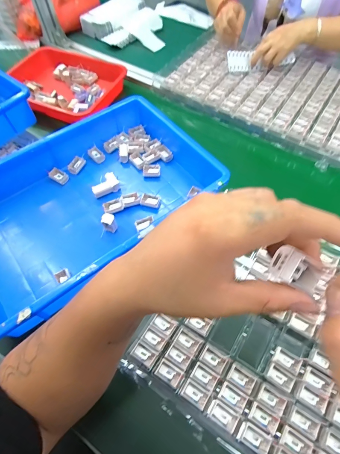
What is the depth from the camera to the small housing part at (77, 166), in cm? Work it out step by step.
Opposite edges: (83, 157), (70, 173)
Real size across the view ≈ 4.2 cm
Apparent size = √((83 − 70)² + (173 − 157)²) = 21 px
Focal length ≈ 270 px
Distance from the camera = focal length × real size / apparent size = 270 × 4.2 / 21 = 54.0 cm
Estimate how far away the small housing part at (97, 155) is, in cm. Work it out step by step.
Opposite edges: (89, 148), (103, 162)
Real size across the view ≈ 4.0 cm
Apparent size = √((103 − 89)² + (162 − 148)²) = 20 px
Distance from the camera = focal length × real size / apparent size = 270 × 4.0 / 20 = 54.0 cm
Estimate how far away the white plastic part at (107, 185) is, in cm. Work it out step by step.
Opposite edges: (92, 190), (118, 180)
Real size across the view ≈ 5.6 cm
Apparent size = √((118 − 92)² + (190 − 180)²) = 28 px
Distance from the camera = focal length × real size / apparent size = 270 × 5.6 / 28 = 54.0 cm
